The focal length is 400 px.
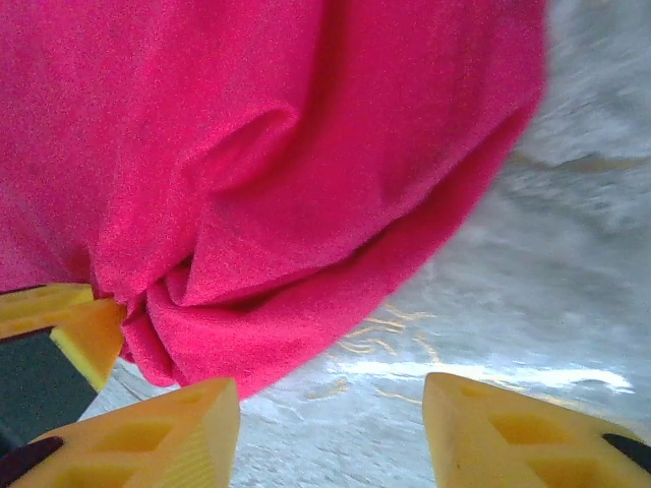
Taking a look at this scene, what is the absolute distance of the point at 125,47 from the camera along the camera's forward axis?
6.46 inches

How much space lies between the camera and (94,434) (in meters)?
0.066

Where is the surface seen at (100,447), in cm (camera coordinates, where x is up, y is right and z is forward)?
(-3.3, -3.7, 6.4)

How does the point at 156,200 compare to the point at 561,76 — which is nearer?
the point at 561,76

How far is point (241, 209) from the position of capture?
0.451 ft

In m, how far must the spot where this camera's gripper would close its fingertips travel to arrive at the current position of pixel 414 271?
0.052

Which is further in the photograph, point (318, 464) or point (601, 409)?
point (318, 464)

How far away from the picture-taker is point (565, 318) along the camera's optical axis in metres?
0.116

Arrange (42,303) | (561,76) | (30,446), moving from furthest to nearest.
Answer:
(42,303), (561,76), (30,446)

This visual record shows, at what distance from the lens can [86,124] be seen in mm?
187

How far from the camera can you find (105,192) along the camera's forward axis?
0.623ft

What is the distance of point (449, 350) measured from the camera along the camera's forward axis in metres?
0.135

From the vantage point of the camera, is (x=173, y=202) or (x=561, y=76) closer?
(x=561, y=76)

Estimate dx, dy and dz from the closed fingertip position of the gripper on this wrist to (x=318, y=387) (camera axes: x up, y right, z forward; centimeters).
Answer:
(-2.4, -0.4, 7.2)

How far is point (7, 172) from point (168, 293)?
5.76 inches

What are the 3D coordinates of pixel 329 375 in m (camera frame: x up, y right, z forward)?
(-0.053, 0.001, 0.162)

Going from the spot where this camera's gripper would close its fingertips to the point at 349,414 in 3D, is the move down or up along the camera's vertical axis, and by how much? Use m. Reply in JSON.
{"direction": "down", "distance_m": 0.034}

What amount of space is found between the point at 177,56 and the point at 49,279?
163 mm

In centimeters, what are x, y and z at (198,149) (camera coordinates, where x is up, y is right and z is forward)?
(3.3, -4.5, 13.8)

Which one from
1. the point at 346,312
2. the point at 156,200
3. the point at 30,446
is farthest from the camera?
the point at 156,200

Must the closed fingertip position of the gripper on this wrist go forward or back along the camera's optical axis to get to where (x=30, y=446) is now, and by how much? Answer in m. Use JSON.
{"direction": "back", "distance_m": 0.031}

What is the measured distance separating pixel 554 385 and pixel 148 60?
0.184 metres

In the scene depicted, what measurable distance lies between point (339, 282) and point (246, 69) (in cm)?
7.7

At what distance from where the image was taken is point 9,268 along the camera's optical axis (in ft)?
0.796

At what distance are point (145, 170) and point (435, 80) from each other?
0.382 ft

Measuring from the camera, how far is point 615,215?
0.105 metres
